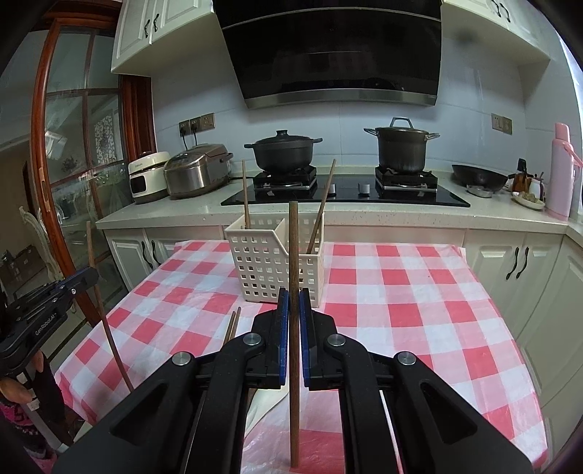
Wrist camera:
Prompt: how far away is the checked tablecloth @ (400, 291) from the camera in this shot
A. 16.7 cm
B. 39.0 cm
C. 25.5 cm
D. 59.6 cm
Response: B. 39.0 cm

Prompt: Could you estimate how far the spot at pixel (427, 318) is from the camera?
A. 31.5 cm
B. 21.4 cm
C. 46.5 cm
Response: A. 31.5 cm

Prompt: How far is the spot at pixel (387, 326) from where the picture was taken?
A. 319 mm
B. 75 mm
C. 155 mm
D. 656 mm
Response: A. 319 mm

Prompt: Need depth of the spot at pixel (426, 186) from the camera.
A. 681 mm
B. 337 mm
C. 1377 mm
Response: A. 681 mm

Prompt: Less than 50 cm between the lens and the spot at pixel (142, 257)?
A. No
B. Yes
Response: A. No

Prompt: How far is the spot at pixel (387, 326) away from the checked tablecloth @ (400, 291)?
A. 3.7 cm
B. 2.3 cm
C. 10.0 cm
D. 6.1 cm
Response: C. 10.0 cm

